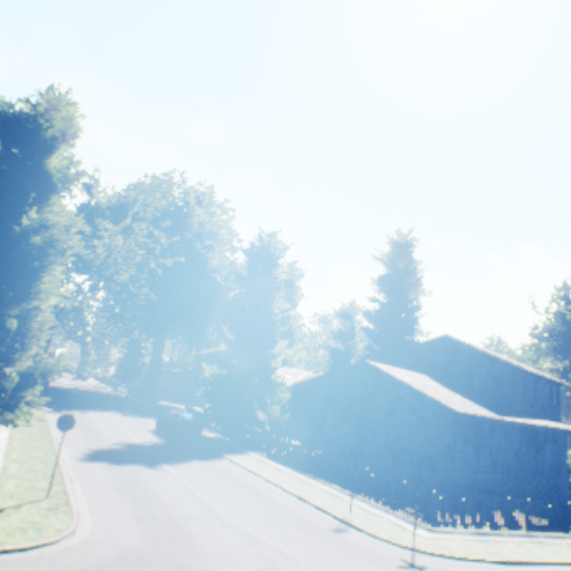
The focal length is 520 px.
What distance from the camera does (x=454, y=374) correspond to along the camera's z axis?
40225 millimetres

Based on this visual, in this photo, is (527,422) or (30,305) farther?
(527,422)

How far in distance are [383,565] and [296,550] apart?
2306 millimetres

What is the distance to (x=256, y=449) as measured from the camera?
34.9m

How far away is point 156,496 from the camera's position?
18.2 meters

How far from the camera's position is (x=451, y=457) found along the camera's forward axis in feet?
100

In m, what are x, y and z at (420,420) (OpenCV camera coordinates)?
(7.83, 7.65, 30.51)

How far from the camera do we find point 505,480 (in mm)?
35822

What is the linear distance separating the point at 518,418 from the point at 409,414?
7.08m

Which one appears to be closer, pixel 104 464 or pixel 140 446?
pixel 104 464

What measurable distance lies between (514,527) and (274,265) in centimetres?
2421

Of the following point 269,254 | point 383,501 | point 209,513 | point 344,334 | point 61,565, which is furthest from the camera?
point 344,334

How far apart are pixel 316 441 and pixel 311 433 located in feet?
2.21

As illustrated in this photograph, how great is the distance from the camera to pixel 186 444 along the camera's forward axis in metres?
32.8

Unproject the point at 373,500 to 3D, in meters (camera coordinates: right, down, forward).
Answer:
(3.82, 9.11, 23.06)

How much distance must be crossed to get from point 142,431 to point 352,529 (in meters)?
21.5

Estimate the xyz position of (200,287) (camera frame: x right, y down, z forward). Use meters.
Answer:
(-11.72, -0.04, 73.42)

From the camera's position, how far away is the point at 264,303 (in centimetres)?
3965

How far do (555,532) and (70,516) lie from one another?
62.7 feet

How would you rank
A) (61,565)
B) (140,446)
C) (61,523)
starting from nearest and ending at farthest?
(61,565), (61,523), (140,446)

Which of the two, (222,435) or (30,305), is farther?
(222,435)

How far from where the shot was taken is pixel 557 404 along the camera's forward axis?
143 feet

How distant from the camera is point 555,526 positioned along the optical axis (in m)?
22.5
